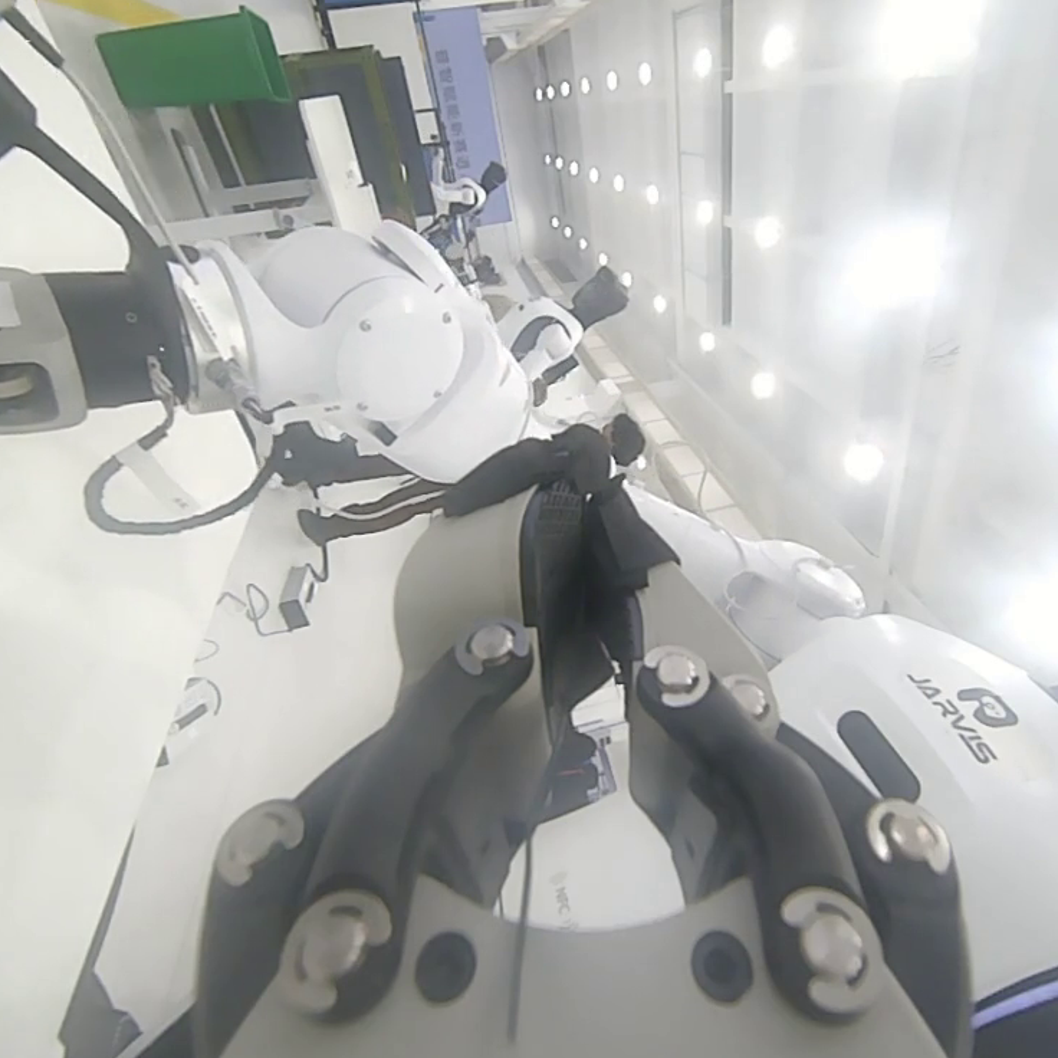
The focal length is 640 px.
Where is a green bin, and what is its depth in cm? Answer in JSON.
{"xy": [223, 58], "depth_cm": 198.7}
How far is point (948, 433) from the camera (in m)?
5.319
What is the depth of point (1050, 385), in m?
4.639
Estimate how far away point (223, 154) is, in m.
2.582
